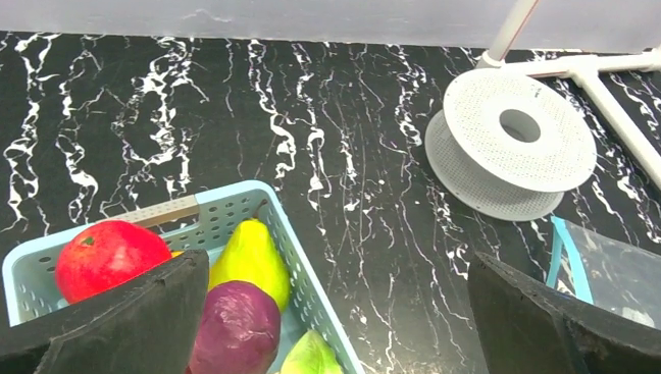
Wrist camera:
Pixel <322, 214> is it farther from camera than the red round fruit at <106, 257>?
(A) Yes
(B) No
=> (A)
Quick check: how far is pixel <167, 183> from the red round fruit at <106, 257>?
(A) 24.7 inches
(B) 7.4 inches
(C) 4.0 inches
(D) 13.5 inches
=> (B)
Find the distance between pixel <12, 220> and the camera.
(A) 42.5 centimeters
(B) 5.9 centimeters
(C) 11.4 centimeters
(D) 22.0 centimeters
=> (A)
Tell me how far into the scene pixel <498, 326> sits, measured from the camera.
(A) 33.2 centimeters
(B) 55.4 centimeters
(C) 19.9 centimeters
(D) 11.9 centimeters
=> (D)
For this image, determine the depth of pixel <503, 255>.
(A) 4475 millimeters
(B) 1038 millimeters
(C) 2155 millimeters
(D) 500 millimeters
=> (D)
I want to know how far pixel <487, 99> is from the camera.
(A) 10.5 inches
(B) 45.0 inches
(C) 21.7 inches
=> (C)
